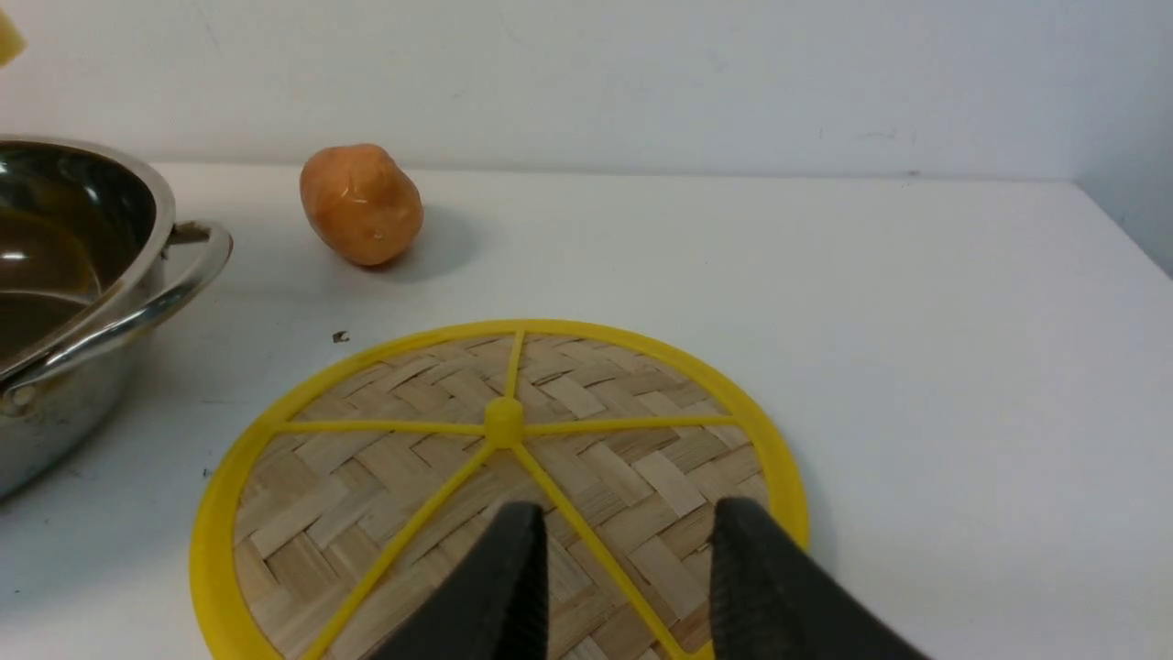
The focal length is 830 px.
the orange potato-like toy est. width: 7.2 cm.
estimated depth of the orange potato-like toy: 43.2 cm.
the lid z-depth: 31.4 cm.
